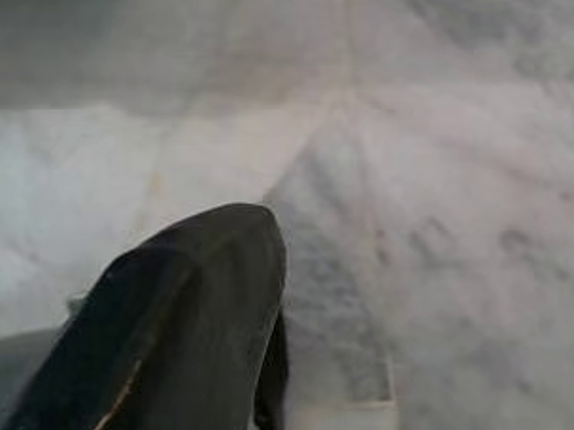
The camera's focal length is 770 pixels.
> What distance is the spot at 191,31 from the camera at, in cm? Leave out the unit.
64.2
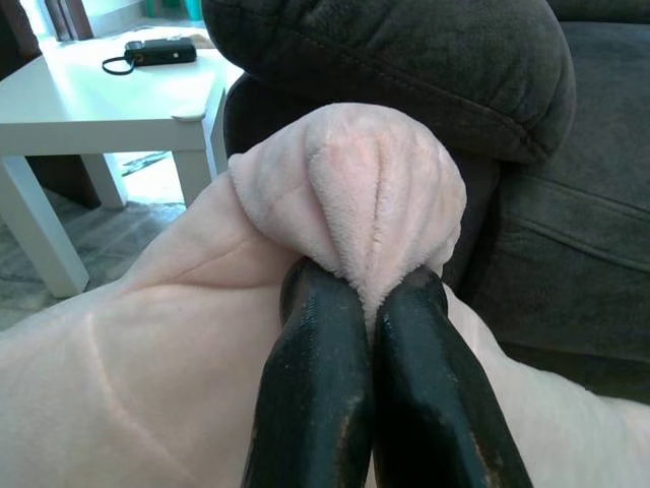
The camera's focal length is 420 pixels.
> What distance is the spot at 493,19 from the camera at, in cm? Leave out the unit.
23.3
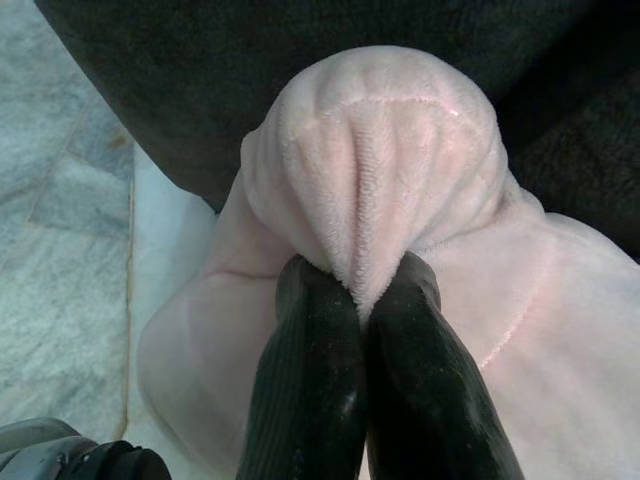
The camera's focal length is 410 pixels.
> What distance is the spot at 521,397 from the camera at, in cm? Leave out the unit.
10.2
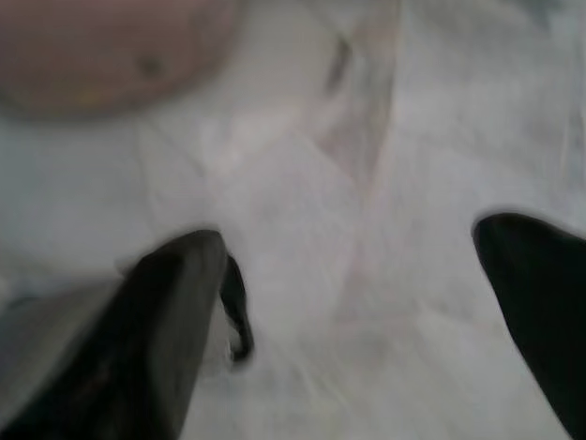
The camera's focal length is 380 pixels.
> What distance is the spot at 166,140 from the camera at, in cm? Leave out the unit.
61.0
